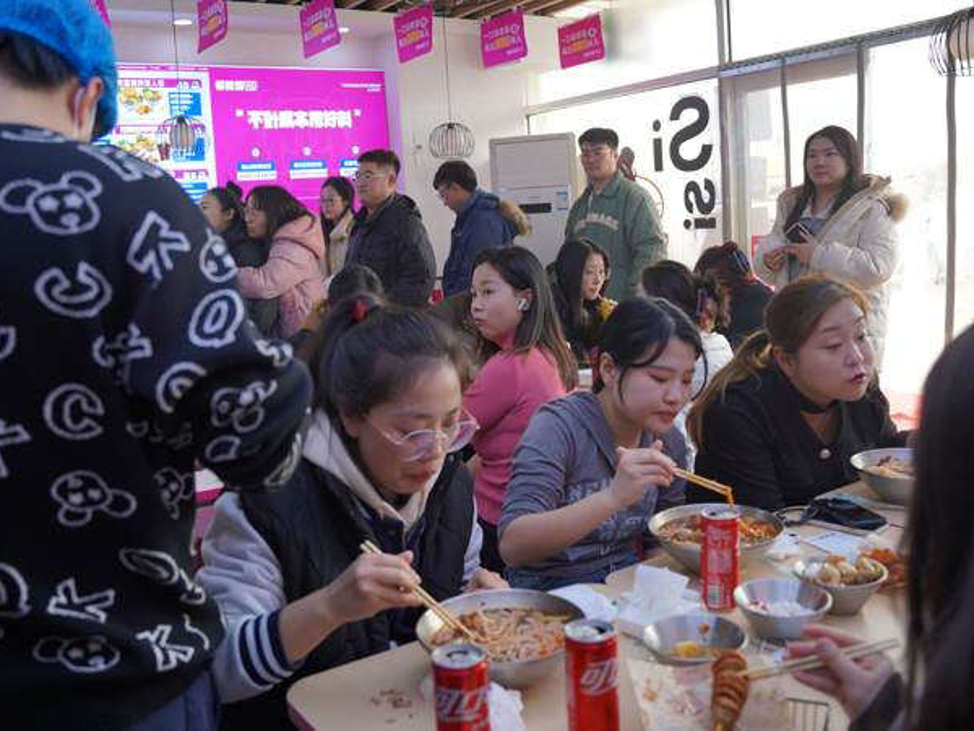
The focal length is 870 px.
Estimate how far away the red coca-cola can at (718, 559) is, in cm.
160.4
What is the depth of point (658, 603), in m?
1.632
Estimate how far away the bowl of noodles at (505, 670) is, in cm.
149.2
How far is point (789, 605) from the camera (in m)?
1.554
